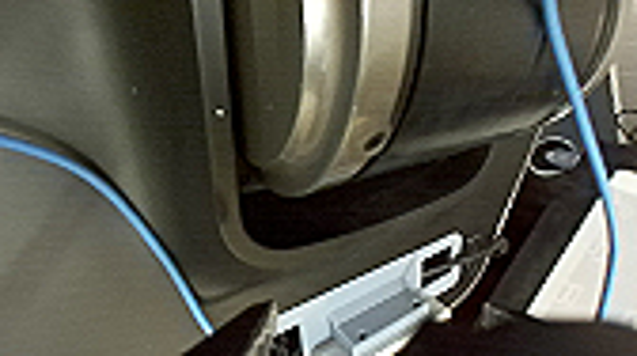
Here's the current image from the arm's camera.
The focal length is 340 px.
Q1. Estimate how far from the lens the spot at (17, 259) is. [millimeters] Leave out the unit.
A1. 126

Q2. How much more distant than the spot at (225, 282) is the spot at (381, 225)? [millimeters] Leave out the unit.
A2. 28

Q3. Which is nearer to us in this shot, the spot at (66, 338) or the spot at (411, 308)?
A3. spot at (66, 338)

